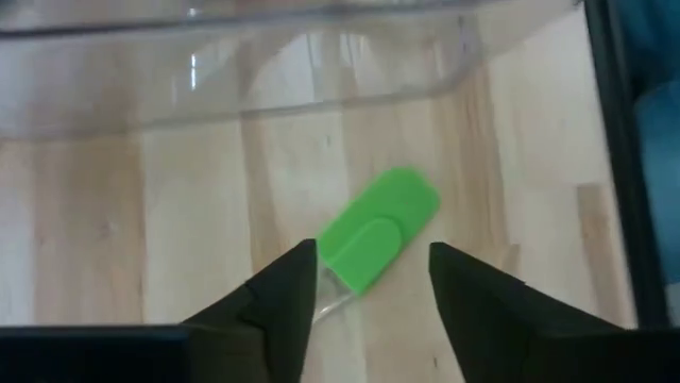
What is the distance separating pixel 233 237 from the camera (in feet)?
0.514

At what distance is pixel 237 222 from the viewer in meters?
0.157

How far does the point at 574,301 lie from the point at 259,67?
20.0 cm

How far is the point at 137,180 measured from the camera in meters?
0.153

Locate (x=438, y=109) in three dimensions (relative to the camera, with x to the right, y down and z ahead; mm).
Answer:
(49, -44, 177)

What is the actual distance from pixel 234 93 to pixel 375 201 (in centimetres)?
8.5

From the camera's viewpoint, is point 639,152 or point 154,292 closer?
point 154,292

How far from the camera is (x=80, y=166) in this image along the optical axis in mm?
150

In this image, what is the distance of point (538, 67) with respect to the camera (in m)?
0.187

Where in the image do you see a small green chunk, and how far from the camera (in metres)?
(378, 239), 0.164 metres

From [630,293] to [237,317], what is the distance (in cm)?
21.5

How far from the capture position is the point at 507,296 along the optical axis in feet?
0.227

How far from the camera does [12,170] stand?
0.146m

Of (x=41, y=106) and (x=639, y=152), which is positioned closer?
(x=41, y=106)

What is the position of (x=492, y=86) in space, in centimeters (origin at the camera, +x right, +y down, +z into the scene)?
(8.0, -5.8, 18.2)

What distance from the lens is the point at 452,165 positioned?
0.575 feet

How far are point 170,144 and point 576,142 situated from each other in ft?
0.685
